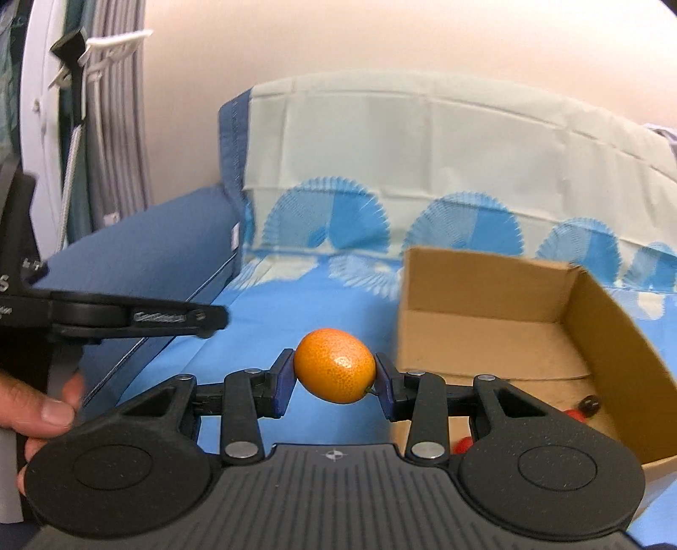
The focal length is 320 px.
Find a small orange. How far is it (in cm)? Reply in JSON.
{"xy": [334, 365], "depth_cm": 12.1}
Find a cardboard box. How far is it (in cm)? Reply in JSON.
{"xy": [534, 323], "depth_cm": 42.0}
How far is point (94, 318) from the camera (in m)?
0.105
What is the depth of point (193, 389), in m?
0.085
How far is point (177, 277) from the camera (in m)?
0.460
